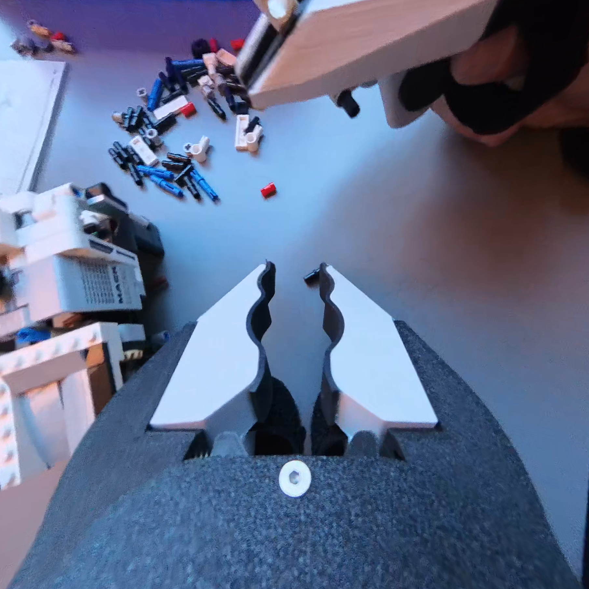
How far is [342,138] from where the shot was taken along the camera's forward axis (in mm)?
175

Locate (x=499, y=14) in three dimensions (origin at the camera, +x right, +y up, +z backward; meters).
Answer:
(0.050, 0.069, -0.064)

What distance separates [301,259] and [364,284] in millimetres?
42

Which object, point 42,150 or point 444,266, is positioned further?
point 42,150

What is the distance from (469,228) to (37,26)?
34.9cm

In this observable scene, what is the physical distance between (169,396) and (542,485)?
7.45 inches

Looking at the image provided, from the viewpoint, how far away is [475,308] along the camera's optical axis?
15.1 cm

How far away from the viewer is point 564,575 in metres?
0.041

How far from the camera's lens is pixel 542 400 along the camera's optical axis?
14.0 centimetres

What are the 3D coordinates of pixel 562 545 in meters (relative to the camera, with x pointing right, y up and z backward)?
(0.136, -0.127, -0.129)

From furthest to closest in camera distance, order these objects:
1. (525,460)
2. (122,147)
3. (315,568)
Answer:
(122,147) > (525,460) > (315,568)

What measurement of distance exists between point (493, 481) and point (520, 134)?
0.682 ft

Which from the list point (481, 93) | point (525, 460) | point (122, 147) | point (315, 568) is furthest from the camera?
point (122, 147)

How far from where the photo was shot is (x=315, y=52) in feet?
0.232

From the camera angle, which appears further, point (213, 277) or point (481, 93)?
point (213, 277)

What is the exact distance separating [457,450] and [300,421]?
0.349 feet

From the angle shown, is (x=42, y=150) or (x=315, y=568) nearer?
(x=315, y=568)

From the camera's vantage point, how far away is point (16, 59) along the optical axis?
0.211 metres

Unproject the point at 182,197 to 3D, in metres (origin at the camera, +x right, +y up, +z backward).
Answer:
(-0.075, 0.066, -0.180)

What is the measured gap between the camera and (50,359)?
10.1cm

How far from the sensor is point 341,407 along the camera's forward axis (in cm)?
7.0

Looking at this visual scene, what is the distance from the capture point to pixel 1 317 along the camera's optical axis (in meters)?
0.106

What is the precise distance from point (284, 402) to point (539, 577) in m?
0.120
